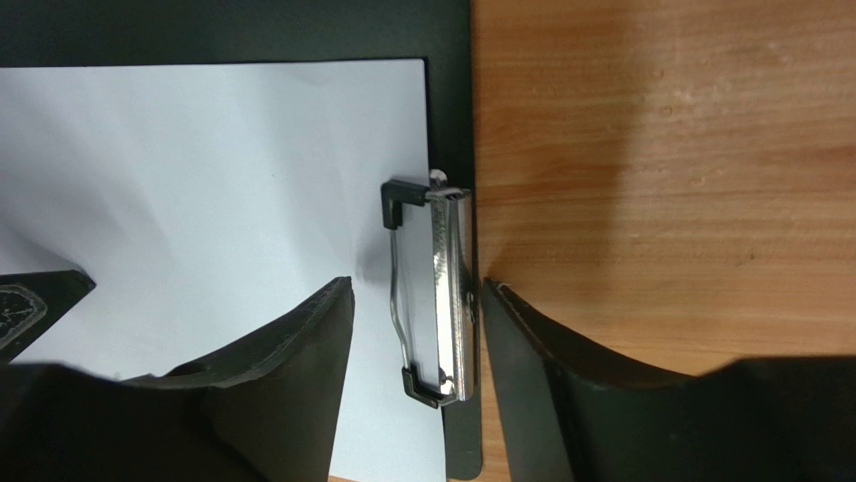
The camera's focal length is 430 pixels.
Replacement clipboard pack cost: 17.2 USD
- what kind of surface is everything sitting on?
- a wood-grain surface
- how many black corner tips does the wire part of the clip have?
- two
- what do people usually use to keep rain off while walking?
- an umbrella
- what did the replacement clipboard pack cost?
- 17.2 USD
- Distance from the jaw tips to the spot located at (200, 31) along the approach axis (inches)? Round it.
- 2 inches
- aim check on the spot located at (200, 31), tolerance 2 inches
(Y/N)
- N
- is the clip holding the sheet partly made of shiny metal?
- Yes, part of the clip is shiny metal.
